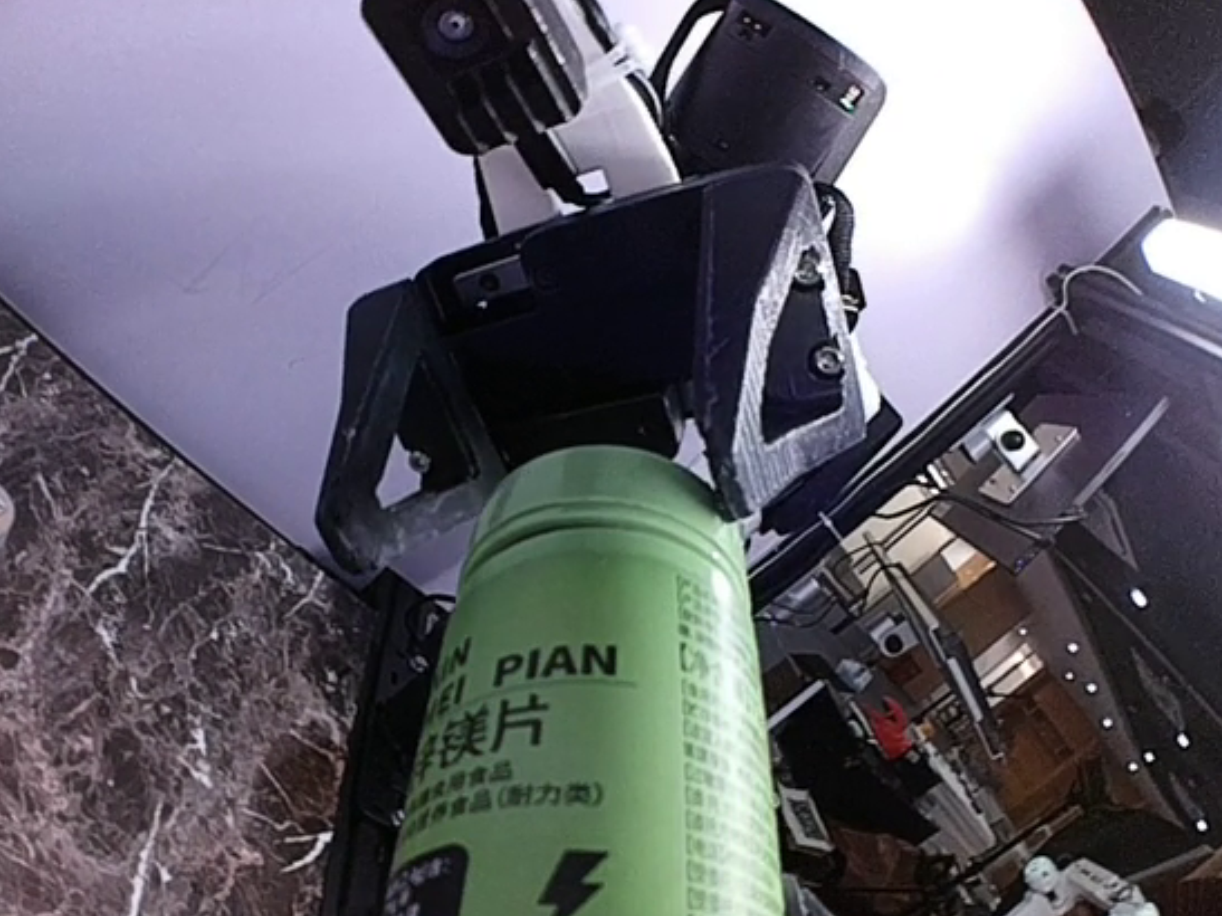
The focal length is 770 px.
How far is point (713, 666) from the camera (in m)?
0.093
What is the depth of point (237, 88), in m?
0.535
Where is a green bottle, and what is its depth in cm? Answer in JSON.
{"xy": [584, 910], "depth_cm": 6.4}
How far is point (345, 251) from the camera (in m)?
0.616
